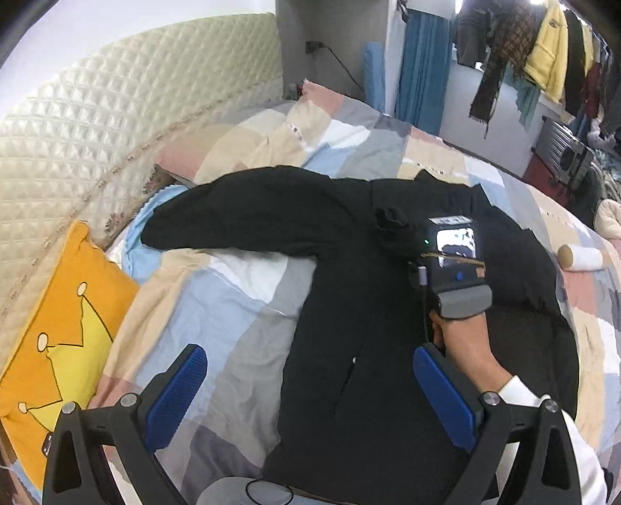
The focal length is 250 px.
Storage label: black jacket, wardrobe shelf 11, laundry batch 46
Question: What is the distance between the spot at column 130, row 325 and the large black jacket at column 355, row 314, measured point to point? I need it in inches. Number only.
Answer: 15.3

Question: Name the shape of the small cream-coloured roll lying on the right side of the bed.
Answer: a cylinder

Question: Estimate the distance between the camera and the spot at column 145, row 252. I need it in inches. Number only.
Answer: 19.6

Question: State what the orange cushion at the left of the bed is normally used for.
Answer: It is used to support the head or back when resting.

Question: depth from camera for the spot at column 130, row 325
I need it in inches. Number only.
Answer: 13.6

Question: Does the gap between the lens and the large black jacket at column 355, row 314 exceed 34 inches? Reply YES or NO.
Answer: NO.

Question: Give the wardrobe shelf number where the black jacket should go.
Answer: shelf 11

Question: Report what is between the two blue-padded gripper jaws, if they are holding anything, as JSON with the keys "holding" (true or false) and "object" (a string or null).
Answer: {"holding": false, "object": null}

